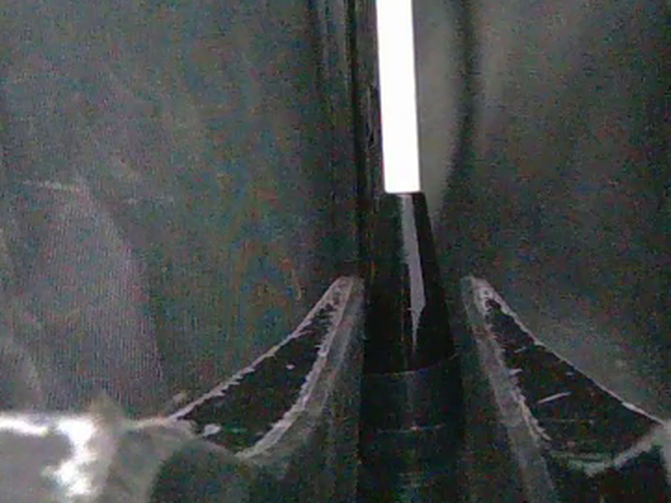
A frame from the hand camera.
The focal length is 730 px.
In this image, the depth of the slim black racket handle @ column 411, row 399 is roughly 12.3 centimetres.
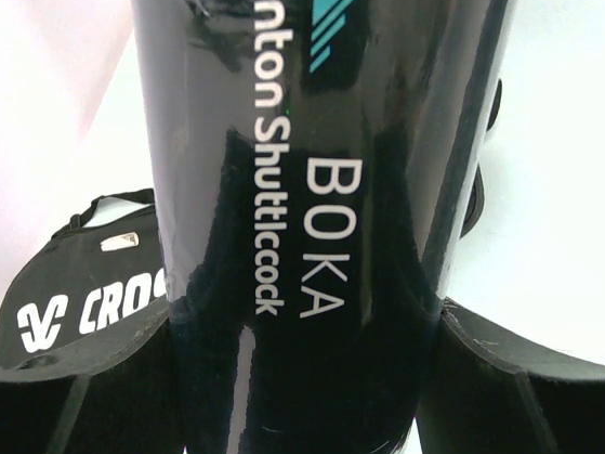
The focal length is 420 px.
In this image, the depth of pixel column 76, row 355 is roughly 7.9 centimetres.
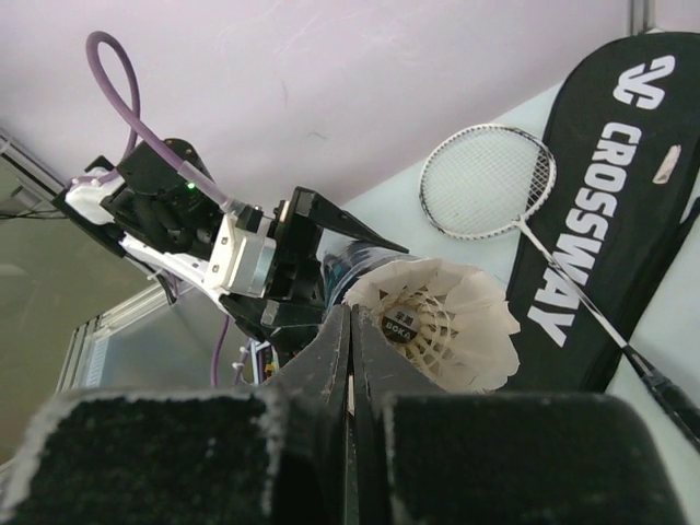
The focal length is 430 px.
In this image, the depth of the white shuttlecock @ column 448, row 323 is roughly 17.2 centimetres.
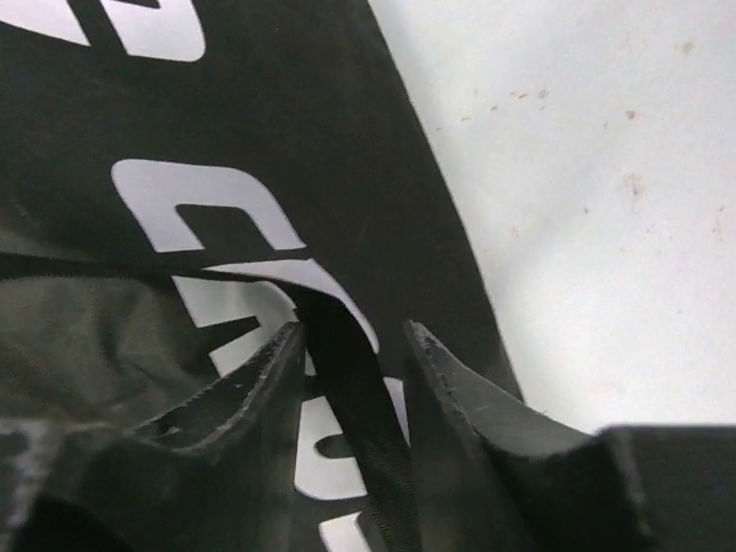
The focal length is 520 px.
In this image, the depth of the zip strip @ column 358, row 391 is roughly 20.7 centimetres.
